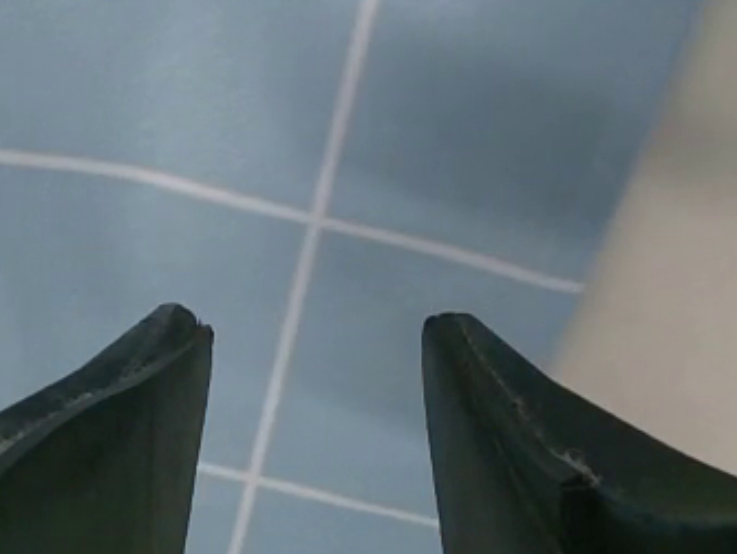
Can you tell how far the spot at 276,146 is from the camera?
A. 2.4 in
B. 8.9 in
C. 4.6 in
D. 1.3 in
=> B. 8.9 in
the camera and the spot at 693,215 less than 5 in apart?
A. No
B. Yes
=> A. No
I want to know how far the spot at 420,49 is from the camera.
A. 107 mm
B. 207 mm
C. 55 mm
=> B. 207 mm
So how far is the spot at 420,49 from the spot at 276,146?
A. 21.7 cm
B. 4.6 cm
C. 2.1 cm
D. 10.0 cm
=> B. 4.6 cm
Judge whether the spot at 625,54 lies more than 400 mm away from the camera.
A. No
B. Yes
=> A. No
